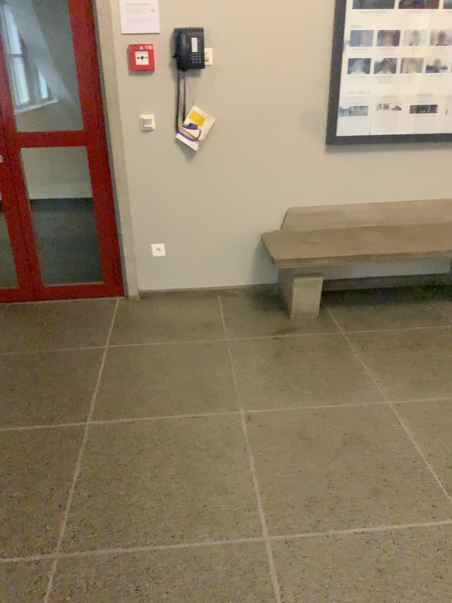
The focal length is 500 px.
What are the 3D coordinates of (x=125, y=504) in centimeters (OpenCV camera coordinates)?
(-36, 76, 181)

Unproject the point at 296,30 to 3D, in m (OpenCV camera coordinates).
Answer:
(0.41, -1.51, 2.87)

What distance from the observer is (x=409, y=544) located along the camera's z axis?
164 centimetres

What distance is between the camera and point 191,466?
1.98 metres

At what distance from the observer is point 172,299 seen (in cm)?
342

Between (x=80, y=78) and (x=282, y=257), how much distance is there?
157cm

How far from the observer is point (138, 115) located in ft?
9.74

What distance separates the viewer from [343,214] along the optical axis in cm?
329

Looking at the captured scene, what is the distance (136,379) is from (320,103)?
6.40ft

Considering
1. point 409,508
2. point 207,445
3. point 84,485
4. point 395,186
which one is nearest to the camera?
point 409,508

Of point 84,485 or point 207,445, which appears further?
point 207,445

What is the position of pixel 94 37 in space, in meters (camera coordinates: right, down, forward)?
(-0.73, -1.44, 2.80)

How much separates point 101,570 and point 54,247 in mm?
3277

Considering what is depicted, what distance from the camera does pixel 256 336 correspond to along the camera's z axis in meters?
2.94

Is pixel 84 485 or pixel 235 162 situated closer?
pixel 84 485

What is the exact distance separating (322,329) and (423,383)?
0.72 m

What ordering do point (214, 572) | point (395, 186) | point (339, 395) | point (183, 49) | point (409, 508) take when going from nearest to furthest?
1. point (214, 572)
2. point (409, 508)
3. point (339, 395)
4. point (183, 49)
5. point (395, 186)

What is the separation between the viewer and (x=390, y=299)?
11.0ft

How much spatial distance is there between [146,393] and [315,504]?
3.25 feet

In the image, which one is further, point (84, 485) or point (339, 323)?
point (339, 323)

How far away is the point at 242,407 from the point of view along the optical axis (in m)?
2.33

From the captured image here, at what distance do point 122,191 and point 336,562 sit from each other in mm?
2376

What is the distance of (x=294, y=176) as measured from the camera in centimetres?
321
